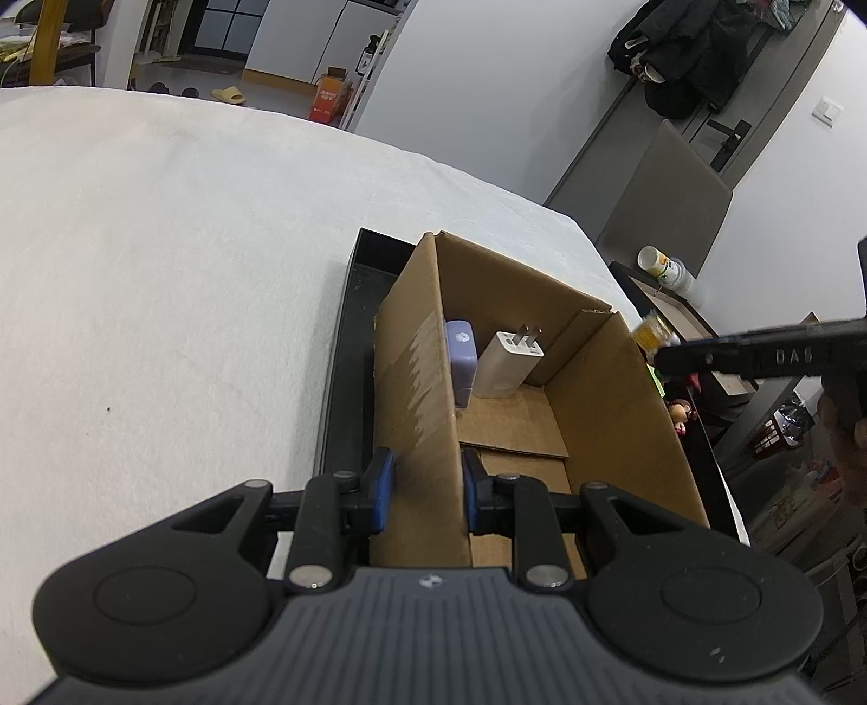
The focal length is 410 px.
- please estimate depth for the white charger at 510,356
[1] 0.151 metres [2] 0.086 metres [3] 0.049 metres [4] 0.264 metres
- 4
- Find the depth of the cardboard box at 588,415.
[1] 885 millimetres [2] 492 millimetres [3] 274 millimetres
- 3
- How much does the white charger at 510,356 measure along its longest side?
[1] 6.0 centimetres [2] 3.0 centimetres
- 1
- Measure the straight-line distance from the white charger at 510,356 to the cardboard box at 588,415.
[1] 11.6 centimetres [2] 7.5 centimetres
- 2
